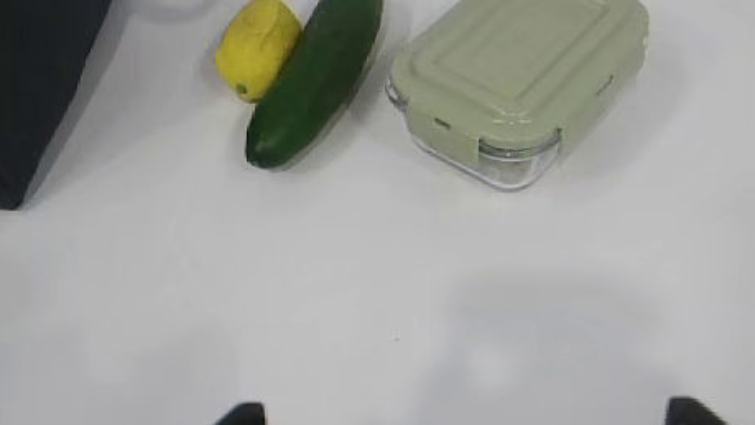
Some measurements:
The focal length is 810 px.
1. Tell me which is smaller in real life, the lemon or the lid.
lemon
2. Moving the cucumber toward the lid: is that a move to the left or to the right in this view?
right
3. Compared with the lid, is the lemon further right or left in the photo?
left
